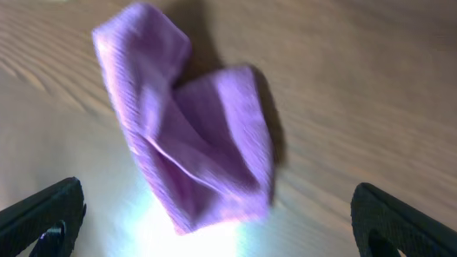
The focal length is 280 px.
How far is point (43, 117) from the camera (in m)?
0.384
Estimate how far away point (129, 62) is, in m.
0.233
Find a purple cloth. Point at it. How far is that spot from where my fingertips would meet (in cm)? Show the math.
Where the fingertips would meet: pixel (214, 202), depth ≈ 9.5 cm
Purple cloth: pixel (194, 126), depth ≈ 29.8 cm
Ahead = object depth - fingertip depth = 29.8 - 9.5 = 20.3 cm
Right of the fingertips ≈ -2.2 cm
Down from the fingertips ≈ -0.7 cm
Straight-line distance = √(ahead² + right² + down²) = √(20.3² + (-2.2)² + (-0.7)²) = 20.4 cm
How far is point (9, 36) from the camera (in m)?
0.413
